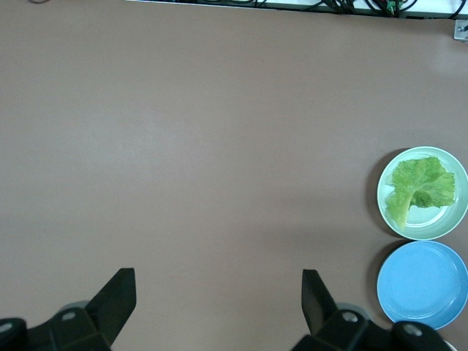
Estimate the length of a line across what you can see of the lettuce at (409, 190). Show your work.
Physical span: about 14.6 cm
Edges: (386, 202), (448, 172)
Span in pixels = sqrt((448 - 386)^2 + (202 - 172)^2) = 69 px
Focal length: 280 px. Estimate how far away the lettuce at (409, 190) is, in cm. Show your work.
Distance from the camera = focal length * physical span / span in pixels = 280 * 14.6 / 69 = 59.2 cm
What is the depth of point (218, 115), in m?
0.604
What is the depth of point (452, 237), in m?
0.620
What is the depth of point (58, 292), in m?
0.617
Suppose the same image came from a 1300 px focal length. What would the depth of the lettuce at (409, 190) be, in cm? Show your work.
Distance from the camera = focal length * physical span / span in pixels = 1300 * 14.6 / 69 = 275.1 cm
